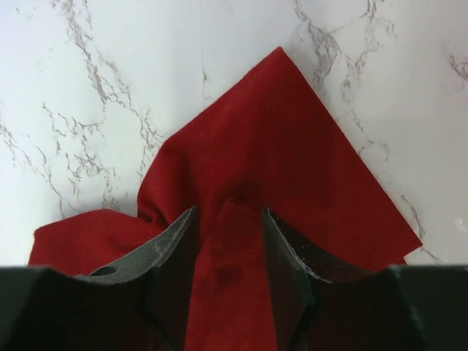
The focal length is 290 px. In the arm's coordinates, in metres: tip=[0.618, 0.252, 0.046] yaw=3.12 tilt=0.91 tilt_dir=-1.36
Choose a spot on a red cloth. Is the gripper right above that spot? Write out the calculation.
Red cloth: pixel (267, 146)
Where the gripper would land: (237, 212)
Gap right in the picture ~ 0.017 m
Gap up in the picture ~ 0.037 m
Picture right, in the arm's axes = (cos(yaw), sin(yaw)) = (cos(3.12), sin(3.12)) = (-1.000, 0.022)
Picture up, in the arm's axes = (-sin(yaw), cos(yaw)) = (-0.022, -1.000)
Move = gap right * picture right + gap up * picture up = 0.017 * (-1.000, 0.022) + 0.037 * (-0.022, -1.000) = (-0.018, -0.037) m
Target = tip + move = (0.618, 0.252) + (-0.018, -0.037) = (0.600, 0.215) m
Length of the move = sqrt((-0.018)**2 + (-0.037)**2) = 0.041 m
Lined up (within 0.02 m)? 0.041 >= 0.02, so no
